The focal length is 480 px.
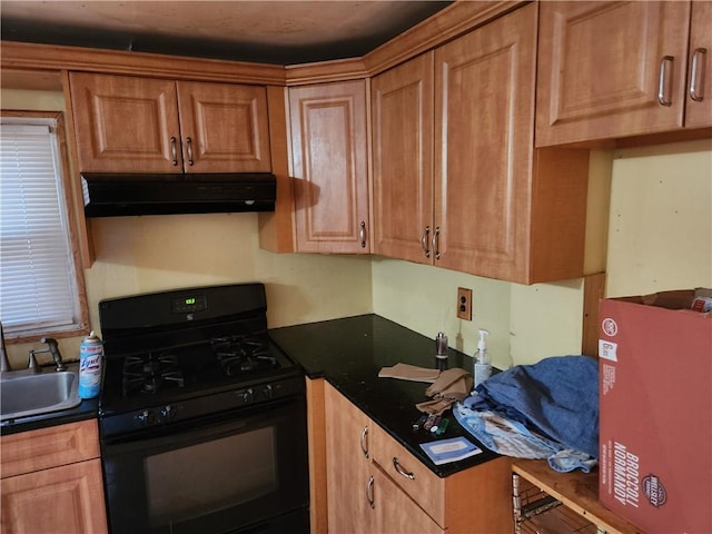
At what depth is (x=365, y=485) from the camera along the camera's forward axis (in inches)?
63.4

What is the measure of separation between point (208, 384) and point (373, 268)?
118 centimetres

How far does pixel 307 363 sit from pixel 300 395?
14 centimetres

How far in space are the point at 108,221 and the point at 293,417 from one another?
1179 millimetres

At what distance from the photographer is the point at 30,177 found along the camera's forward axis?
1954 millimetres

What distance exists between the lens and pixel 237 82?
191 cm

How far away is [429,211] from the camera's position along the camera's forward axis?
1.63 metres

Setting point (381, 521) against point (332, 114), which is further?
point (332, 114)

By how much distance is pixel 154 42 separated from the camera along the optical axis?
1.91 m

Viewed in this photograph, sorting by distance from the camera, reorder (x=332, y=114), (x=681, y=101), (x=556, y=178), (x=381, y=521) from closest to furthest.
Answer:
1. (x=681, y=101)
2. (x=556, y=178)
3. (x=381, y=521)
4. (x=332, y=114)

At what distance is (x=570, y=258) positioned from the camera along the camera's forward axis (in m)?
1.34

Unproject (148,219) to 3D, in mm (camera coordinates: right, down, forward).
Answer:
(-944, -215, 2164)

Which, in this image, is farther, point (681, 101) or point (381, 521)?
point (381, 521)

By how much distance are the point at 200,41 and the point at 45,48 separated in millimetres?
554

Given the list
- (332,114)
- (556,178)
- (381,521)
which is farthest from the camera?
(332,114)

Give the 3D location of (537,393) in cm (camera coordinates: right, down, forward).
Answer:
(50, 35, 130)

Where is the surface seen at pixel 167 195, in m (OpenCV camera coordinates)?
(-0.69, -0.26, 1.75)

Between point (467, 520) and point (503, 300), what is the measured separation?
2.60 ft

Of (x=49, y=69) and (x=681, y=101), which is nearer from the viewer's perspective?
(x=681, y=101)

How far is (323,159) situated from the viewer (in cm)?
201

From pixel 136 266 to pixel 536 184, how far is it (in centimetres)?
175

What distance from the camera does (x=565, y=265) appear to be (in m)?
1.33

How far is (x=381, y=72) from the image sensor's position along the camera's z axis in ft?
5.98
